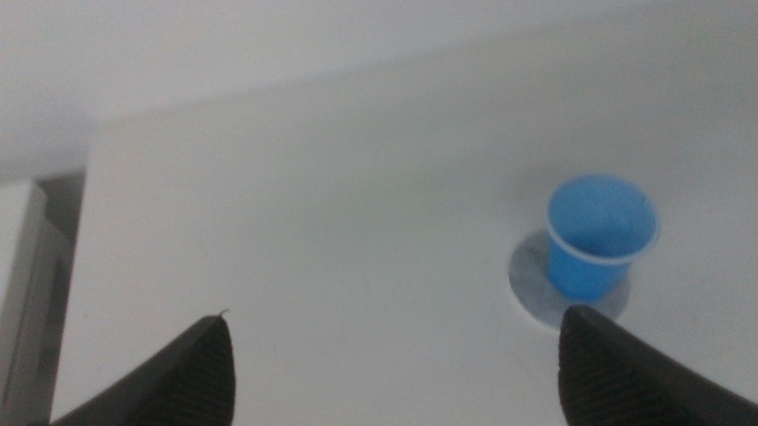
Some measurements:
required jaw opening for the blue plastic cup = 9 centimeters
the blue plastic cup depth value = 39 centimeters
